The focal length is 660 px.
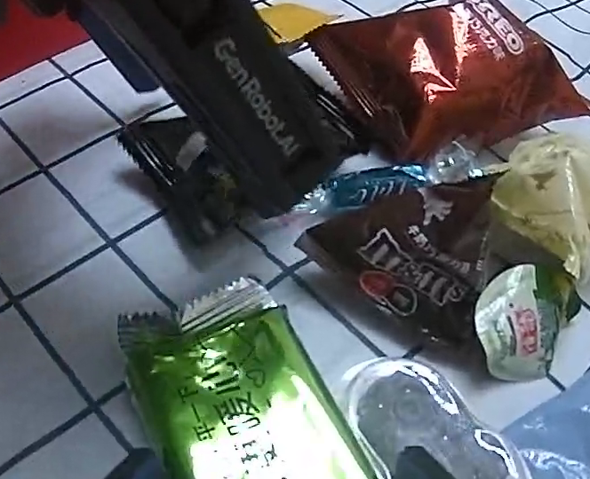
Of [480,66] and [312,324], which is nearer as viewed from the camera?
[312,324]

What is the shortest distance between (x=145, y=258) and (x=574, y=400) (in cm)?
14.5

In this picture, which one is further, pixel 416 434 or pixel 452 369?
pixel 452 369

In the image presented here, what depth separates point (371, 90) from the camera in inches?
9.95

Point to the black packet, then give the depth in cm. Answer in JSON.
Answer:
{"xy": [175, 168], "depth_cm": 21.7}

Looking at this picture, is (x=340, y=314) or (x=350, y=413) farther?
(x=340, y=314)

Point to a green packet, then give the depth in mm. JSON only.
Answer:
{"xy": [269, 460], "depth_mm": 142}

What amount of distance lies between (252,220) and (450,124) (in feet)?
0.27

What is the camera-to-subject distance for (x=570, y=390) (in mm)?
194

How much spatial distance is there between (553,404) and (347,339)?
6.8cm

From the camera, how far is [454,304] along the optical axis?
7.62 inches

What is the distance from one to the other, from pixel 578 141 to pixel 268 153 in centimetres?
13.1

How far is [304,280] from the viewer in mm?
216

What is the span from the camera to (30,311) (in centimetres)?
19.5

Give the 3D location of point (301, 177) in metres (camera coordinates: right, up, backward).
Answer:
(0.001, 0.013, -0.142)

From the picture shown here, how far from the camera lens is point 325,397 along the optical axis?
0.15 m

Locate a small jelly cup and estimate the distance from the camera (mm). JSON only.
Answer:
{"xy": [519, 326], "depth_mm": 192}

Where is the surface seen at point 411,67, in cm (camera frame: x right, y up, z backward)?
(4.3, 6.4, -23.7)

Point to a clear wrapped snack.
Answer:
(410,415)

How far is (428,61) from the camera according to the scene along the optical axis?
23.6 cm

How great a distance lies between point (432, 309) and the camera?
195 millimetres
